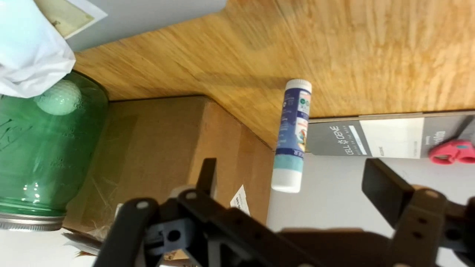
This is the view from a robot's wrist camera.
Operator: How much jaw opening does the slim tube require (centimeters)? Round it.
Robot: 2cm
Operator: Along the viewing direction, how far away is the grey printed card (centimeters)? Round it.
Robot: 33cm
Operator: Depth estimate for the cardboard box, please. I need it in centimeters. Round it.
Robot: 29cm
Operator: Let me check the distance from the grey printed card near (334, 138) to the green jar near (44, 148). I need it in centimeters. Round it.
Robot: 32cm
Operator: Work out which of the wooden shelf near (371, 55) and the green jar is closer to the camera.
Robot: the wooden shelf
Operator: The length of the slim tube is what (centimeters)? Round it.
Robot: 9cm
